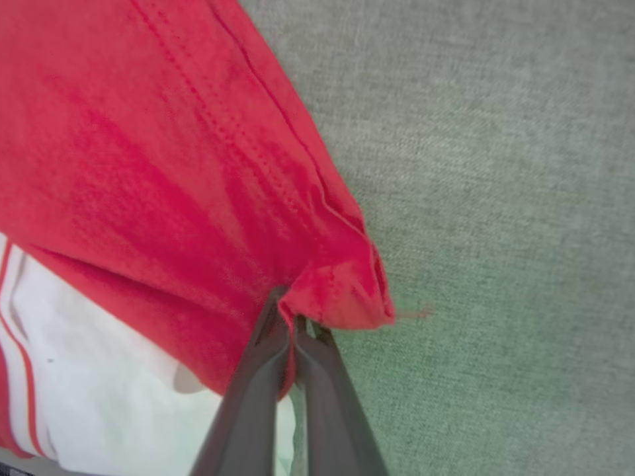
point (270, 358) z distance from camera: 6.9 centimetres
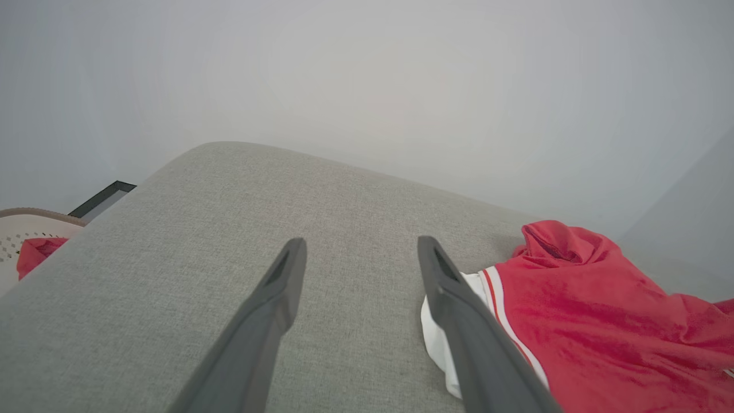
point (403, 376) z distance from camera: 20.8 centimetres
